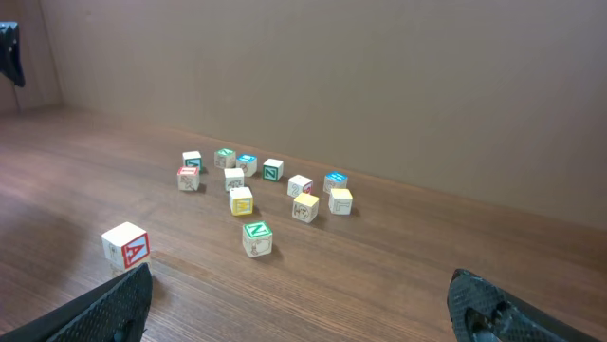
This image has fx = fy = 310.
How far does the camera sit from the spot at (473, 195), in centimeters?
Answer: 57.2 centimetres.
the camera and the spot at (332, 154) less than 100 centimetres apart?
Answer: Yes.
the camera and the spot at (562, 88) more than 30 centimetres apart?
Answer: Yes.
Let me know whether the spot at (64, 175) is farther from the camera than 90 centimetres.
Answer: No.
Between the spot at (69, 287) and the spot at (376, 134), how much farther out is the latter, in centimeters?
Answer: 28.9 centimetres.
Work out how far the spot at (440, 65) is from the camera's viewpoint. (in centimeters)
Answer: 51.9 centimetres.
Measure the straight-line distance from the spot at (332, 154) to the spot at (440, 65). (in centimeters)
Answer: 26.0 centimetres.
